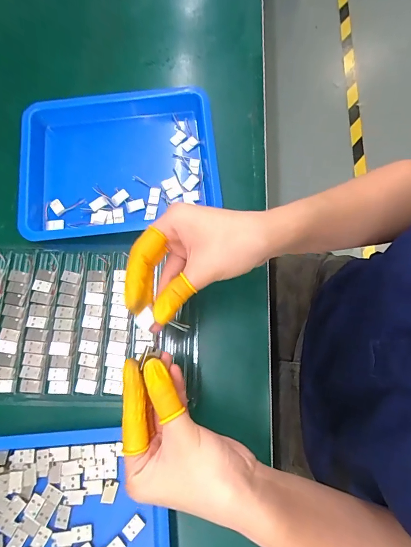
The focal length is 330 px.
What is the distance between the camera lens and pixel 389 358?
0.231 meters

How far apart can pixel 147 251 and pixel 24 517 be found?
10.55 inches

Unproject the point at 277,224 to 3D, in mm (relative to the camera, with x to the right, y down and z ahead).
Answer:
(54, -37, 247)

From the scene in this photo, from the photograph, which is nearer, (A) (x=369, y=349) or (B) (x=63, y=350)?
(A) (x=369, y=349)

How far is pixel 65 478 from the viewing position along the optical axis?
301mm

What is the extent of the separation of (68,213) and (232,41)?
0.309 meters

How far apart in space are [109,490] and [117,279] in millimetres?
197

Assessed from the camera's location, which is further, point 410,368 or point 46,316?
point 46,316

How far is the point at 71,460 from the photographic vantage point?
301 millimetres

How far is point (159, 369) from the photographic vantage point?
9.22 inches

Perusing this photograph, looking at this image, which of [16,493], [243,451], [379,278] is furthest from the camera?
[16,493]

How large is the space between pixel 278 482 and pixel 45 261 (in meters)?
0.303

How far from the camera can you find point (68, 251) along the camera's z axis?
360 millimetres

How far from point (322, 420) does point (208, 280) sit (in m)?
0.222

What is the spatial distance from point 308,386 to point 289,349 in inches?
4.79

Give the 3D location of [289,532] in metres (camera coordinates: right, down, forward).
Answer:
(0.054, 0.167, 0.212)

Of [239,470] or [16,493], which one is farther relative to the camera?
[16,493]

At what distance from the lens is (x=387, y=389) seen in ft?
0.750

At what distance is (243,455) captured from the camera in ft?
0.769

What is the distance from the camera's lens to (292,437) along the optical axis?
0.456 metres

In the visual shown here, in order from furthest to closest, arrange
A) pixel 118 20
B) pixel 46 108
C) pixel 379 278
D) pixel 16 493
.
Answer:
pixel 118 20
pixel 46 108
pixel 16 493
pixel 379 278

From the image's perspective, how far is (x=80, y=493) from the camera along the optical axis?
0.297m

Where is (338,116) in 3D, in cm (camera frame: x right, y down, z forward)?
(51.6, -61.3, 127.8)
